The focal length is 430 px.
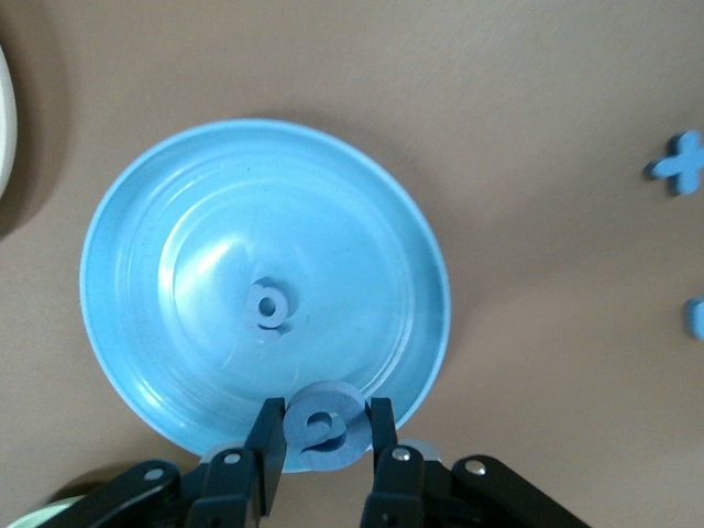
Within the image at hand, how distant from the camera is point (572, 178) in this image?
22.4 cm

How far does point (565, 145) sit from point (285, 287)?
0.17 metres

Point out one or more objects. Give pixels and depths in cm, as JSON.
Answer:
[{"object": "blue plate", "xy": [188, 220], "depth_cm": 23.6}, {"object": "round blue letter", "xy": [325, 427], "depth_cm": 14.6}]

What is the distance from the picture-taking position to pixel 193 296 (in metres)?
0.25

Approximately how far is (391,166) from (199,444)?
0.20m

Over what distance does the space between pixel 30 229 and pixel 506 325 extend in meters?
0.29

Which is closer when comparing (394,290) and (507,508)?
(507,508)

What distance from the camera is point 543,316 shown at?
244mm

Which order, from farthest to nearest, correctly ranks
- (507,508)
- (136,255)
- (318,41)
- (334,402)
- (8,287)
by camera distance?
(8,287) → (136,255) → (318,41) → (334,402) → (507,508)

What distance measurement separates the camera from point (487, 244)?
9.28 inches

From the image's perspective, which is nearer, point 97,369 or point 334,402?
point 334,402

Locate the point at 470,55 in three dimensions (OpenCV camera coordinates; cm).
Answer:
(5.8, -10.5, 21.2)

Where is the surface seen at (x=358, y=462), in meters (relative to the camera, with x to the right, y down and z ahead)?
(0.002, 0.129, 0.278)

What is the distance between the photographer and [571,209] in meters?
0.23

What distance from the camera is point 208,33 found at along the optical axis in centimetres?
21.7

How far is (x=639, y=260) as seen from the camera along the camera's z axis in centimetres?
23.2

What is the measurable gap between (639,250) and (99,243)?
29.3 cm

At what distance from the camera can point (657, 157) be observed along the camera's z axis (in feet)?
0.72
